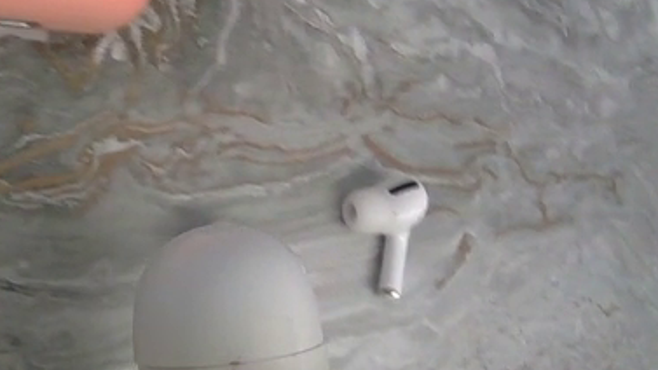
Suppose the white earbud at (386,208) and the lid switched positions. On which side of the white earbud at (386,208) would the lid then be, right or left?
right
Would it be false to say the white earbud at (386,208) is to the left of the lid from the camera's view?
yes
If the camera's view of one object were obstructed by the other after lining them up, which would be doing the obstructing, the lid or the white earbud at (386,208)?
the lid
